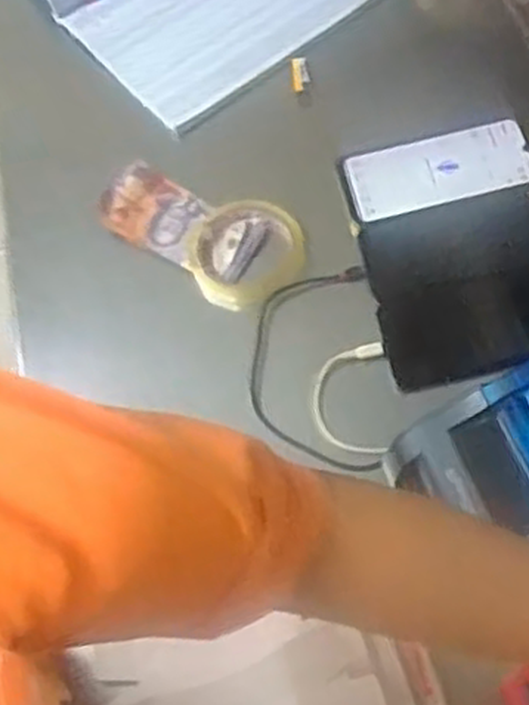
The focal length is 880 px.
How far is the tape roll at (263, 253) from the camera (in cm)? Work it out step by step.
Edges: (189, 257), (306, 257)
Physical size ≈ 9.8 cm
Size in the image = 306 - 189 = 117 px
Distance = focal length * physical size / size in the image = 880 * 9.8 / 117 = 73.7 cm
